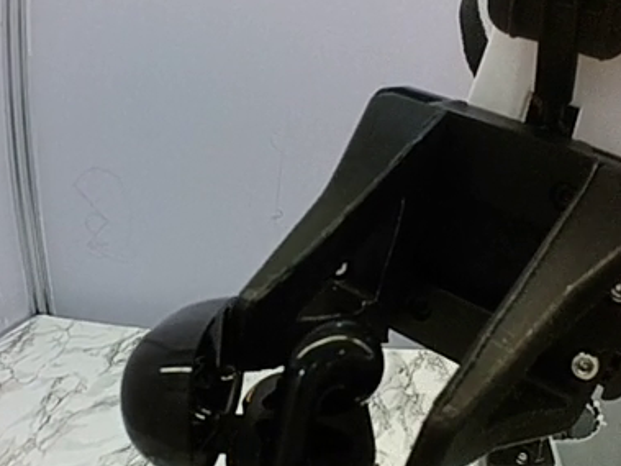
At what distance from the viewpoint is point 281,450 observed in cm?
8.4

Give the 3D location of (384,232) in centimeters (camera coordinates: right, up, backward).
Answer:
(1.9, 0.0, -14.0)

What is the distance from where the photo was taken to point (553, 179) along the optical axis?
12.4cm

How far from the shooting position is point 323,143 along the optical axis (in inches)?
30.00

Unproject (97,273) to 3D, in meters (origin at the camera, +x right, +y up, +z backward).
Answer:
(-0.362, -0.070, -0.893)

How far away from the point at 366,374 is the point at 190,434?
3.4 centimetres

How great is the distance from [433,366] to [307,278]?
640mm

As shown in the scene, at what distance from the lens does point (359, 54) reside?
0.720 metres

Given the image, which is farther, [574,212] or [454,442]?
[574,212]

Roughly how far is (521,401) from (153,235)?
79.7 centimetres

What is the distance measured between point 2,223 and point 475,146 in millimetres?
890

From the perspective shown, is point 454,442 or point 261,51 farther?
point 261,51

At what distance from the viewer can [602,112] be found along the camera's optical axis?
0.133 m

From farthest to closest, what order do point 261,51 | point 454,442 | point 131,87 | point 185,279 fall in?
point 185,279 > point 131,87 > point 261,51 > point 454,442

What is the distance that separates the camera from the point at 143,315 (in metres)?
0.894

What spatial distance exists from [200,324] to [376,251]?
57 millimetres

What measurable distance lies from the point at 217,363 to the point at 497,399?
50 mm

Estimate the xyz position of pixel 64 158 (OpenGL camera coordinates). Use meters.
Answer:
(-0.409, 0.122, -0.853)

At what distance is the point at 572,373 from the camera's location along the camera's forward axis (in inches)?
4.75

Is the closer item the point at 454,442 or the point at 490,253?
the point at 454,442

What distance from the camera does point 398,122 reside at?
0.134 m

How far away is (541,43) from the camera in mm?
116

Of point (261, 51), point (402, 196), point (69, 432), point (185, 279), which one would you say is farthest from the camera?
point (185, 279)
